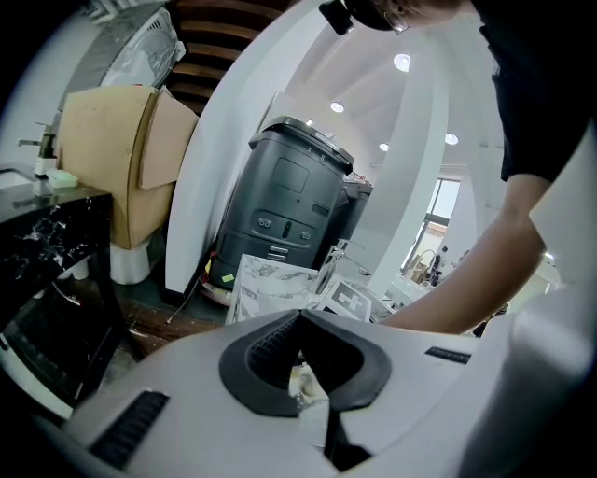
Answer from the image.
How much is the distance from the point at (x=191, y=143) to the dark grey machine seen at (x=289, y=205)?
48.0 centimeters

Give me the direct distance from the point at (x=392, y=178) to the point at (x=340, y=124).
356.8 centimeters

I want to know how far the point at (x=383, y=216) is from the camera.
59.6 centimeters

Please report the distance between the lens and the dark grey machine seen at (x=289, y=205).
65.5 centimeters

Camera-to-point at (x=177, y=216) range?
44.8 centimeters

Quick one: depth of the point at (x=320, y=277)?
38.2 centimeters

